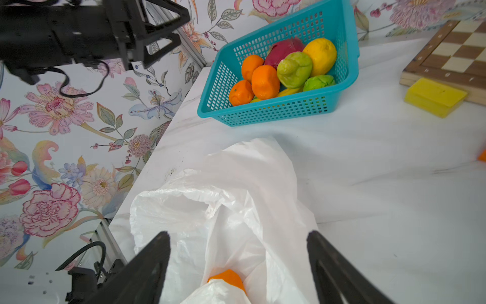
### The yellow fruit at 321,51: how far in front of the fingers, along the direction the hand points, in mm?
About 347 mm

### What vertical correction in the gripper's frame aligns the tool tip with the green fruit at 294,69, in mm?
59 mm up

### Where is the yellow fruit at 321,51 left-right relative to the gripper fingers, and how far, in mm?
188 mm to the right

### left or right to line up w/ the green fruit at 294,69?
Right

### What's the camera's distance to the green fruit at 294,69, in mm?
About 353 mm

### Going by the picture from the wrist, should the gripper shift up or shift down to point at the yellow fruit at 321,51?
Up

